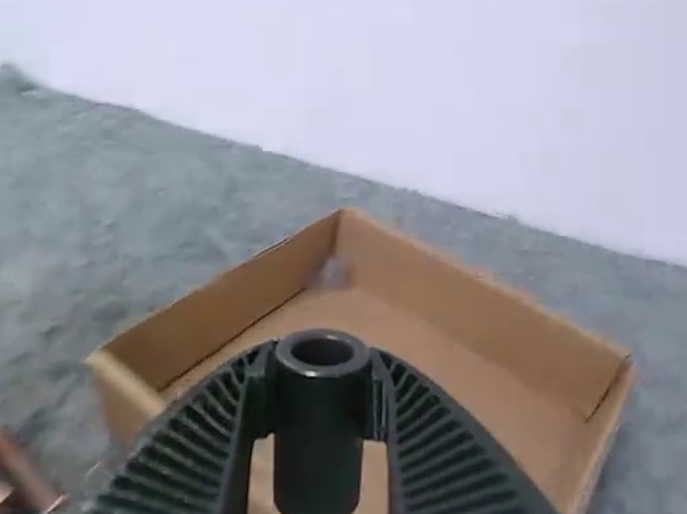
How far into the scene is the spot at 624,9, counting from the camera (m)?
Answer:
Around 0.336 m.
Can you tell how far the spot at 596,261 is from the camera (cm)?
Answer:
It's about 38.6 cm away.
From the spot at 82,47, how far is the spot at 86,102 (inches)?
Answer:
Straight line: 1.7 in.
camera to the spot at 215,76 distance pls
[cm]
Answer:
Maybe 44.4 cm.
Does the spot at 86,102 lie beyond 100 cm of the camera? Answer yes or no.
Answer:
no
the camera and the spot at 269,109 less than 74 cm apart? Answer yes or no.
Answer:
yes
